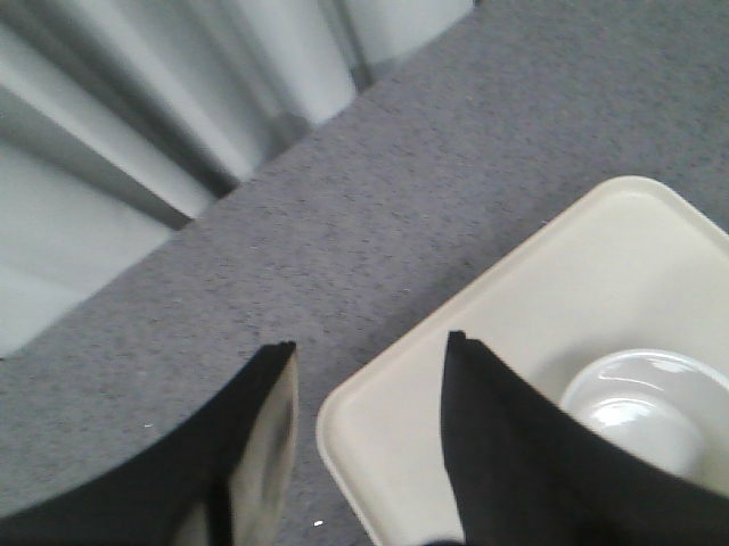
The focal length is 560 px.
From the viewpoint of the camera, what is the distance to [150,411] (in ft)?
1.43

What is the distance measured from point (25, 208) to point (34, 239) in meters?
0.03

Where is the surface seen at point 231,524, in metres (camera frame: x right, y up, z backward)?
(-0.017, -0.036, -0.073)

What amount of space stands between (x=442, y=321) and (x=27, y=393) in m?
0.35

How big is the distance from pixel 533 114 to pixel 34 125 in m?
0.37

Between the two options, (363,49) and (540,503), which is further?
(363,49)

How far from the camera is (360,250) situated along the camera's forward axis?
0.44 m

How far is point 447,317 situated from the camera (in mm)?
397

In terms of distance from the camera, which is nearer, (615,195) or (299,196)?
(615,195)

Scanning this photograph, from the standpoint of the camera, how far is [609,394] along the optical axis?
33.0cm

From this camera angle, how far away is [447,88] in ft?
1.60

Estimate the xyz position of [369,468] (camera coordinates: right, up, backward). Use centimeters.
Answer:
(0.3, -14.7, -37.4)

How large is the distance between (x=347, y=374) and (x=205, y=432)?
1.091ft

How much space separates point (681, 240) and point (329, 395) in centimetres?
26.4

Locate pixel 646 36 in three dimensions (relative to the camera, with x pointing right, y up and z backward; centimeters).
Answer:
(22.7, 17.1, -45.6)

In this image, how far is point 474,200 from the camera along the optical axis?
0.44 meters

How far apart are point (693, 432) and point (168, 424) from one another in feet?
1.16

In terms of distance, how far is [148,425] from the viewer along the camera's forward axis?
1.414 feet

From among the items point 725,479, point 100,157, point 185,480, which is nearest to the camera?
point 185,480

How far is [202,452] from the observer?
7.4cm

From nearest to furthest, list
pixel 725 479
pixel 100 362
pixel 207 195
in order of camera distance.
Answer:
pixel 725 479, pixel 100 362, pixel 207 195

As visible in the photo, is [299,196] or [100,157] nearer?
[100,157]

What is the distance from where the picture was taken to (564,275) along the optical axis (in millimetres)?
389
